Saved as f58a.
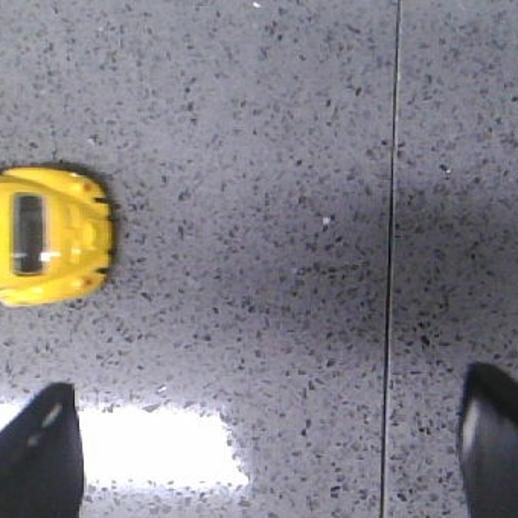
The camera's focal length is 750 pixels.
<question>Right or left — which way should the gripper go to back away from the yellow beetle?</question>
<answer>right</answer>
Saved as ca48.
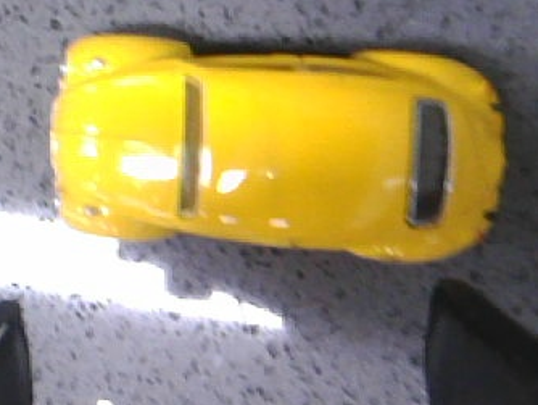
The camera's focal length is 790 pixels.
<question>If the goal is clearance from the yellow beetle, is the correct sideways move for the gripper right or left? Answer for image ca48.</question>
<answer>left</answer>
